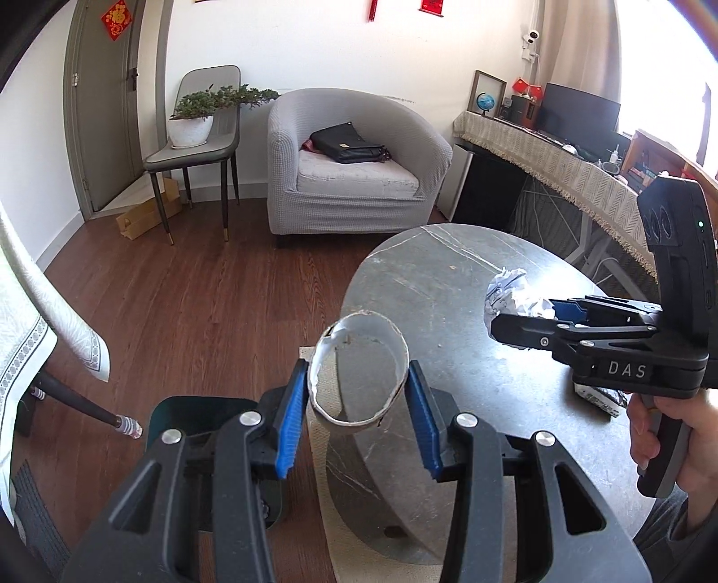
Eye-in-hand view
Checking pixel (365,494) against pixel (495,350), the one with less depth is pixel (495,350).
From where the picture was taken, pixel (383,338) is about thirteen centimetres away.
In this image, the depth of pixel (245,135) is roughly one hundred nineteen centimetres.
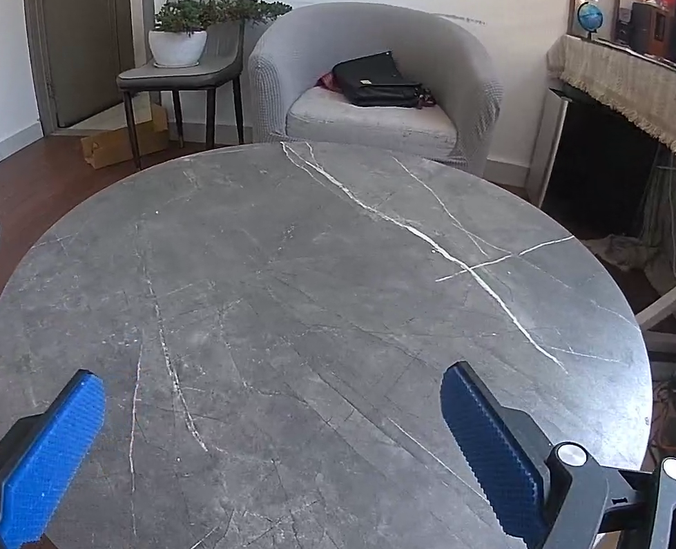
Checking pixel (8,213) against pixel (360,173), the one with less depth is pixel (360,173).
From where the picture was taken, pixel (257,95) is about one hundred six centimetres away.
In this image, the depth of pixel (302,513) is roughly sixteen centimetres.
